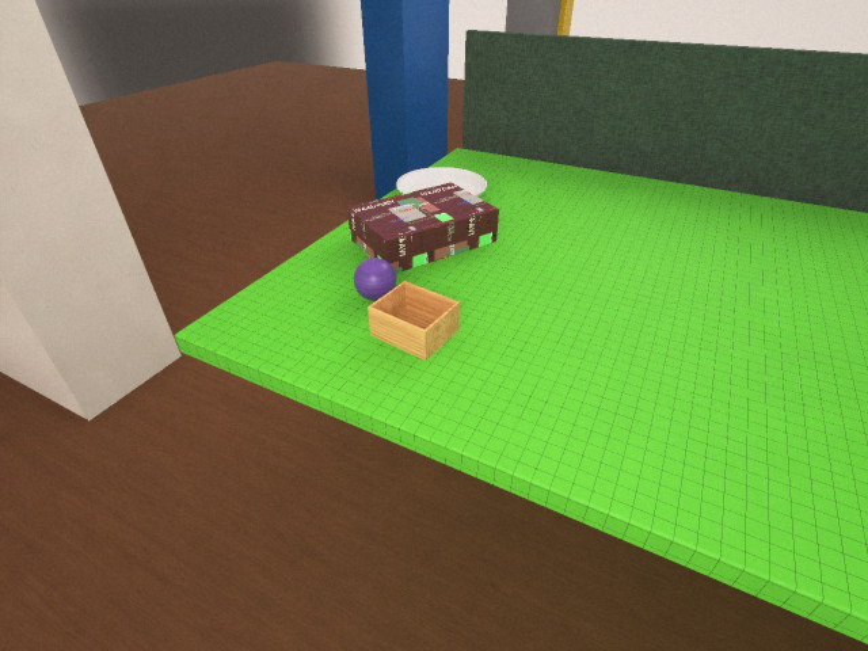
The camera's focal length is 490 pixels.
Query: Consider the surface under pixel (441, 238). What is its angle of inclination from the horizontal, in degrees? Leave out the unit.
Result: 90
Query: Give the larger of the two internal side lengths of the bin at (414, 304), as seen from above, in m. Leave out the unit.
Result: 0.08
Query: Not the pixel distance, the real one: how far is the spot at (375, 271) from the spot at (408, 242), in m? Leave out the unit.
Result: 0.10
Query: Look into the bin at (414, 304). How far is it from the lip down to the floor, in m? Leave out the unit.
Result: 0.04
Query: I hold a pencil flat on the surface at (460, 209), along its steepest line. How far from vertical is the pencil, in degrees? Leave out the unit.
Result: 90
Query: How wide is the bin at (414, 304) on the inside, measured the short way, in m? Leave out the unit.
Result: 0.06
